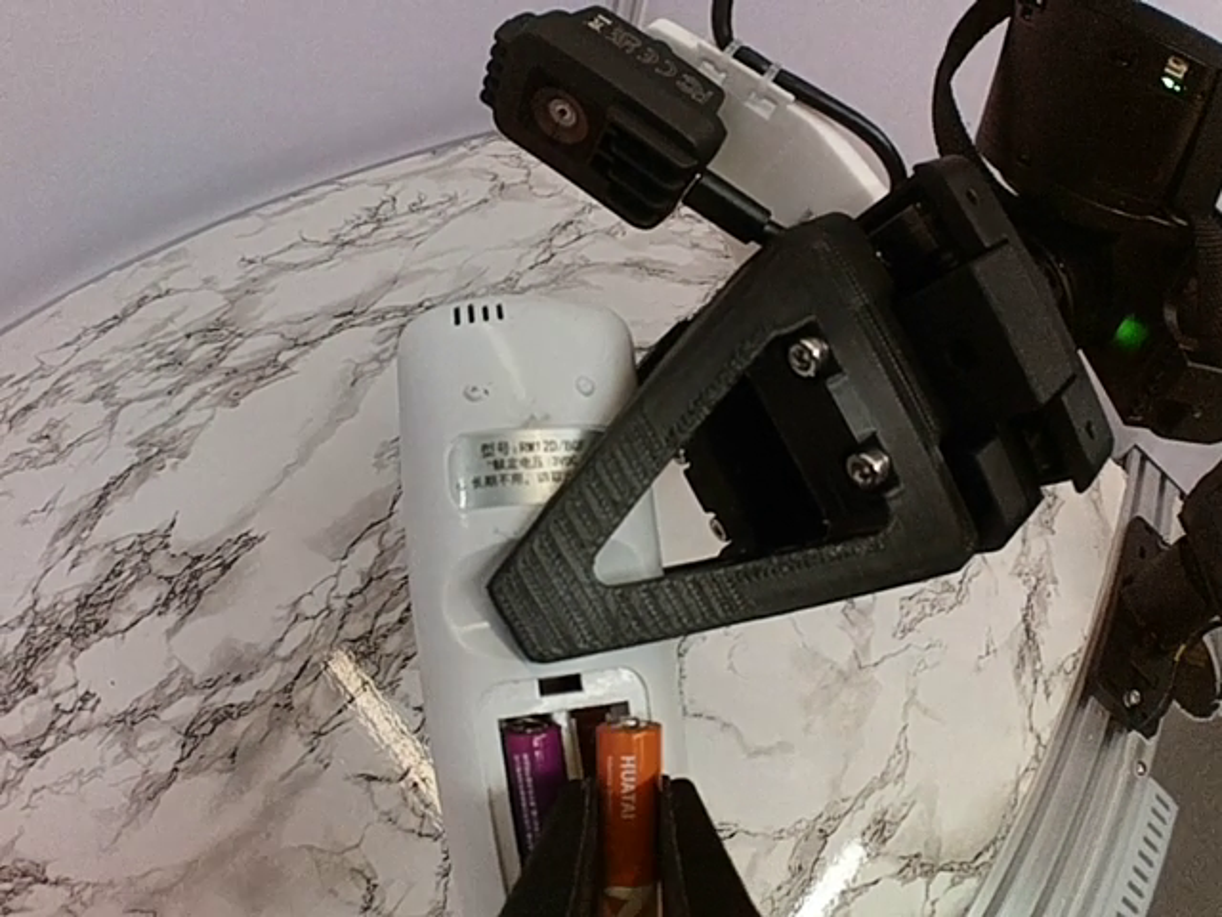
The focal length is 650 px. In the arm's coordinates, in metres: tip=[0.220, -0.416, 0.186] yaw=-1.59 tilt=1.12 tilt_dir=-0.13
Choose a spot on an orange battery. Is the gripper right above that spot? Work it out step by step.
Orange battery: at (629, 770)
Spot straight below the gripper: (629, 807)
Offset right in the picture ≈ -0.002 m
Offset up in the picture ≈ 0.004 m
Picture right, in the arm's axes = (cos(yaw), sin(yaw)) = (cos(-1.59), sin(-1.59)) = (-0.019, -1.000)
Picture up, in the arm's axes = (-sin(yaw), cos(yaw)) = (1.000, -0.019)
Move = offset right * picture right + offset up * picture up = -0.002 * (-0.019, -1.000) + 0.004 * (1.000, -0.019) = (0.004, 0.002) m
Target = tip + move = (0.220, -0.416) + (0.004, 0.002) = (0.224, -0.414) m
Distance to move = sqrt(0.004^2 + 0.002^2) = 0.004 m
Lined up (within 0.02 m)? 0.004 < 0.02, so yes
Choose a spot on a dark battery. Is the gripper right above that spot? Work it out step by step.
Dark battery: at (529, 784)
Spot straight below the gripper: (629, 807)
Offset right in the picture ≈ -0.016 m
Offset up in the picture ≈ 0.004 m
Picture right, in the arm's axes = (cos(yaw), sin(yaw)) = (cos(-1.59), sin(-1.59)) = (-0.019, -1.000)
Picture up, in the arm's axes = (-sin(yaw), cos(yaw)) = (1.000, -0.019)
Move = offset right * picture right + offset up * picture up = -0.016 * (-0.019, -1.000) + 0.004 * (1.000, -0.019) = (0.004, 0.016) m
Target = tip + move = (0.220, -0.416) + (0.004, 0.016) = (0.224, -0.400) m
Distance to move = sqrt(0.004^2 + 0.016^2) = 0.016 m
Lined up (within 0.02 m)? 0.016 < 0.02, so yes
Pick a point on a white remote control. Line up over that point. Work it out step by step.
White remote control: at (501, 501)
Spot straight below the gripper: (629, 807)
Offset right in the picture ≈ -0.025 m
Offset up in the picture ≈ 0.042 m
Picture right, in the arm's axes = (cos(yaw), sin(yaw)) = (cos(-1.59), sin(-1.59)) = (-0.019, -1.000)
Picture up, in the arm's axes = (-sin(yaw), cos(yaw)) = (1.000, -0.019)
Move = offset right * picture right + offset up * picture up = -0.025 * (-0.019, -1.000) + 0.042 * (1.000, -0.019) = (0.042, 0.024) m
Target = tip + move = (0.220, -0.416) + (0.042, 0.024) = (0.262, -0.392) m
Distance to move = sqrt(0.042^2 + 0.024^2) = 0.048 m
Already lined up (within 0.02 m)? 0.048 >= 0.02, so no
